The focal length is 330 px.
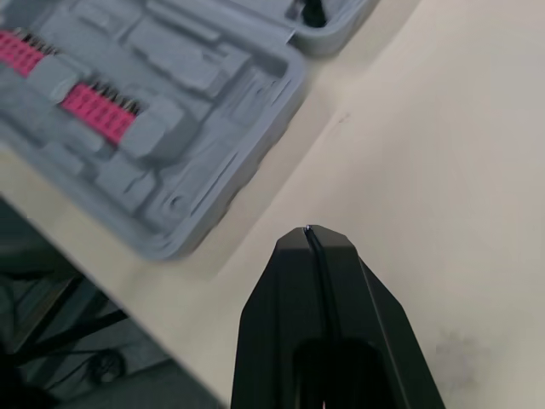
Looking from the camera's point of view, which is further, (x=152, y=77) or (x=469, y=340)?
(x=152, y=77)

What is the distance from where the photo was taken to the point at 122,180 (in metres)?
0.172

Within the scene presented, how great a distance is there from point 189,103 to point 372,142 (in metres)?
0.097

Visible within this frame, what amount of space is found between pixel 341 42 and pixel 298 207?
8.9 cm

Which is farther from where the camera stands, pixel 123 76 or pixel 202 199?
pixel 123 76

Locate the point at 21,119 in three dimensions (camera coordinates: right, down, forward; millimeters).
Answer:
(-153, -51, 199)

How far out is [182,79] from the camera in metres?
0.176

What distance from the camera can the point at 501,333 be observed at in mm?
138

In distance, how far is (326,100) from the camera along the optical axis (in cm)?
17.8

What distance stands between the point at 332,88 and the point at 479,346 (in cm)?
13.9

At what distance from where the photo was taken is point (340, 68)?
0.181 metres

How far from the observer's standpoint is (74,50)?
206 millimetres

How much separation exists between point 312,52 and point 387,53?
0.040 m

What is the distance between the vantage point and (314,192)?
16.7 centimetres

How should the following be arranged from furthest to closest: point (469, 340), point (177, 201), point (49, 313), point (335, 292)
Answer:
point (49, 313)
point (177, 201)
point (469, 340)
point (335, 292)

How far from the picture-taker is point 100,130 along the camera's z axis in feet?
0.579

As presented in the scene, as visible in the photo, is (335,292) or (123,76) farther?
(123,76)

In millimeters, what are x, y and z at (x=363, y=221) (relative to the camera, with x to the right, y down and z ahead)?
(41, 8, 160)

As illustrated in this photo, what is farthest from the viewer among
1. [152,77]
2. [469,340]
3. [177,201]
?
[152,77]

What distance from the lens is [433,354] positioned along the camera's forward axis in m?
0.141

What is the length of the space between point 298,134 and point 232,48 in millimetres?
58

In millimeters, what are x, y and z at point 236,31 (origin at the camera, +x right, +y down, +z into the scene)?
(-21, -91, 175)

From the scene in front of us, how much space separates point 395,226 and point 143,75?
15.9 cm
